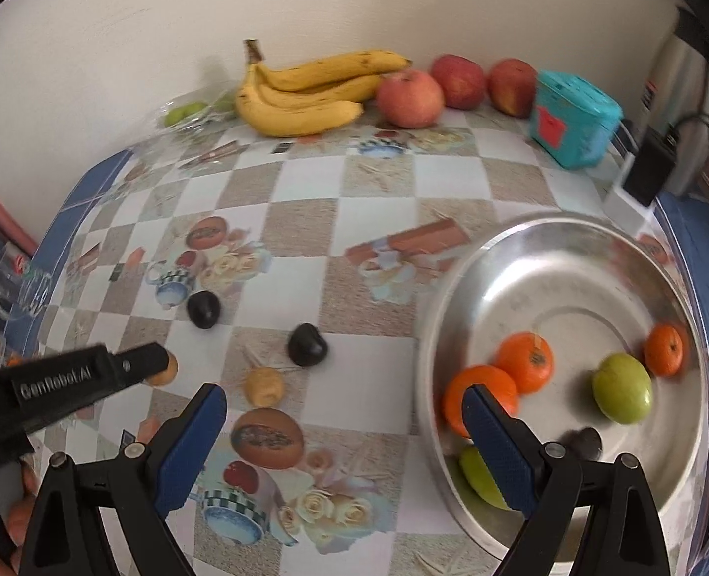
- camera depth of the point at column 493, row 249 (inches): 7
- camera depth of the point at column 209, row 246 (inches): 10
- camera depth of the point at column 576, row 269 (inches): 7
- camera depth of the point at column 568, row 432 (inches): 6
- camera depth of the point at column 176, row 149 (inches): 16
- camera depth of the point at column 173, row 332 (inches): 9
